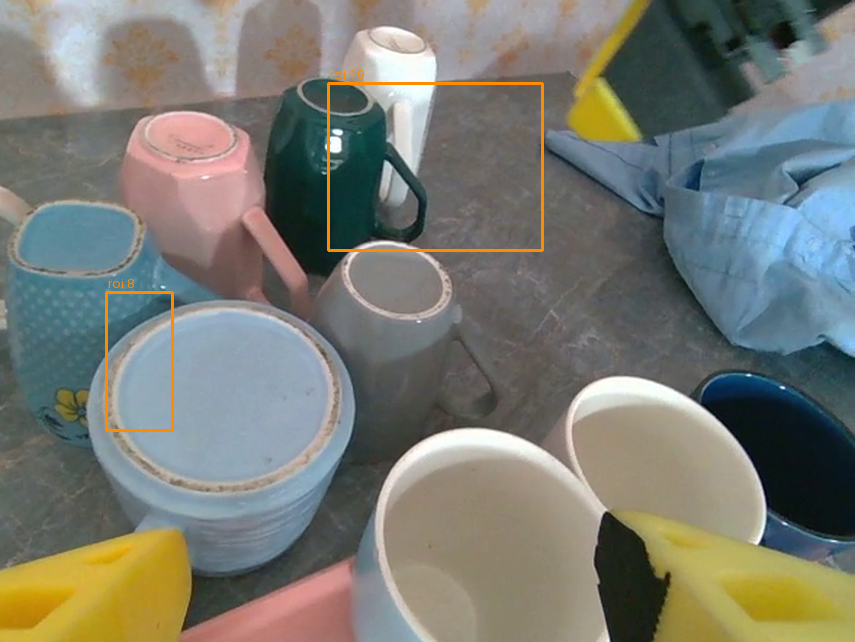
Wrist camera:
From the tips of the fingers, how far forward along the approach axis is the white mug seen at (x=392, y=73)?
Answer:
approximately 385 mm
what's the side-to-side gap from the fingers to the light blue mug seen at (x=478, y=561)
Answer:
39 mm right
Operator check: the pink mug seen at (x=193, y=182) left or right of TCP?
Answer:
left
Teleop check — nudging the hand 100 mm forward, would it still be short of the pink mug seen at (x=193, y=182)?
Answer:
yep
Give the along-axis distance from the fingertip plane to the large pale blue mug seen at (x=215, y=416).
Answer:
approximately 112 mm
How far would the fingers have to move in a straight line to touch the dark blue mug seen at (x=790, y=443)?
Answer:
approximately 295 mm
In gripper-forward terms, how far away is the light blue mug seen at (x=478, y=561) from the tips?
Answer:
approximately 114 mm
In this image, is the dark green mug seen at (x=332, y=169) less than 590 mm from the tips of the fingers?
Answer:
yep
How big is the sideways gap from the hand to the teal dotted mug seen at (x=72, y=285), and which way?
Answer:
126 mm left
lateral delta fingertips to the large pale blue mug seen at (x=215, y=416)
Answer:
67 mm left
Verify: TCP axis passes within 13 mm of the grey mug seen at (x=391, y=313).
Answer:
nope
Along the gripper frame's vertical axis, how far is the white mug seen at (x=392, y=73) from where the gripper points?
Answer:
59 mm up
